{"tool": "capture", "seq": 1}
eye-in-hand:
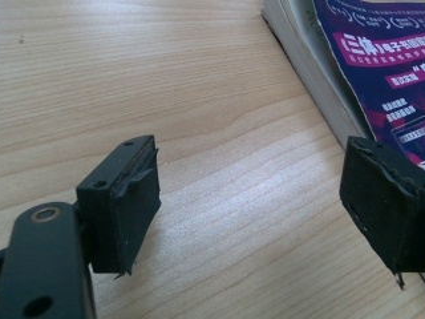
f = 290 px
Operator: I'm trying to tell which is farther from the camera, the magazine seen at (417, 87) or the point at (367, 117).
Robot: magazine seen at (417, 87)
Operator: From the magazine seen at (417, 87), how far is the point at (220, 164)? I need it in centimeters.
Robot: 14.4
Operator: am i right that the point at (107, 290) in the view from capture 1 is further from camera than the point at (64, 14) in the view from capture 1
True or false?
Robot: False
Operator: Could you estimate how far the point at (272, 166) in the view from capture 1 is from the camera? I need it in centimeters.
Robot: 14.0
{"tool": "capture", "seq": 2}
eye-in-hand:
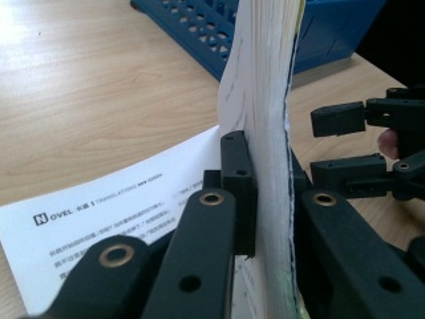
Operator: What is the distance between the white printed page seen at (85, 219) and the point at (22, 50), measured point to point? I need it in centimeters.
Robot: 18.5
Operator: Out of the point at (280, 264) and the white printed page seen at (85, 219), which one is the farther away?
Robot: white printed page seen at (85, 219)
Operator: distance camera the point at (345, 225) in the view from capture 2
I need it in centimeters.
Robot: 6.3
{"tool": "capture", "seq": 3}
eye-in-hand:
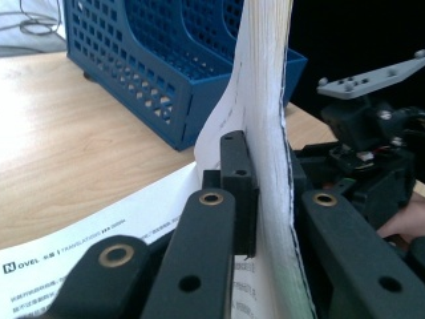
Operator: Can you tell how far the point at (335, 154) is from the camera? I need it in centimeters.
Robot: 22.3
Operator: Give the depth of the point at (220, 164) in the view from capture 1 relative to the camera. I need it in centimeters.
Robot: 13.6
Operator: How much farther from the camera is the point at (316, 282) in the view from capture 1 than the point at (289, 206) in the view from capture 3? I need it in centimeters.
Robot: 4.1
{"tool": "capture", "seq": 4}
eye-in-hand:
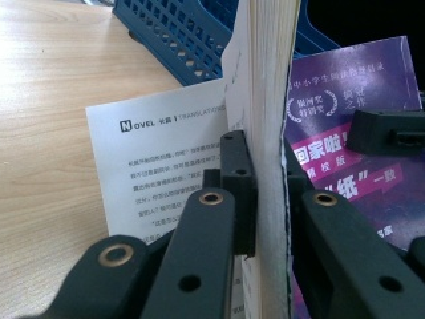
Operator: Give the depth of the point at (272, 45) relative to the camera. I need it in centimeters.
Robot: 7.3
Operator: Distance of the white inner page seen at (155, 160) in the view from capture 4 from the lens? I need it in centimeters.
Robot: 14.8
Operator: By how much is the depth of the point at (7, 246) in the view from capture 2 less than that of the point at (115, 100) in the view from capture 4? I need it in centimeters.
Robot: 12.7
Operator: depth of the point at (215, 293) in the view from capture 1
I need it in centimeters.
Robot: 10.7
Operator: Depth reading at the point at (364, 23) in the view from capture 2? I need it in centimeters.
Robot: 36.8
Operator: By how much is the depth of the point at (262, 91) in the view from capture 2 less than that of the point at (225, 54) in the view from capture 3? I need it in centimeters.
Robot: 41.8
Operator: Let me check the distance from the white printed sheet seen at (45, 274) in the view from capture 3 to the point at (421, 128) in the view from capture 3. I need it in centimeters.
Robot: 28.6
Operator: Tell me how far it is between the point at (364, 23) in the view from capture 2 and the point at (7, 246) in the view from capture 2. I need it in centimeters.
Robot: 43.8
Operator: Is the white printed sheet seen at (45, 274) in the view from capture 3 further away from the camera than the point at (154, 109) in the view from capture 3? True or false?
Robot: False
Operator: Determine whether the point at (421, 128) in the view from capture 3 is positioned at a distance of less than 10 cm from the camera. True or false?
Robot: False
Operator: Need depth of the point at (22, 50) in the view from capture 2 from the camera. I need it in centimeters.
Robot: 26.7
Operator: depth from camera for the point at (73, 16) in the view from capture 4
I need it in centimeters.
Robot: 37.0
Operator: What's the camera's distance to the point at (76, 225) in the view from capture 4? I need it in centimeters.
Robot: 18.7
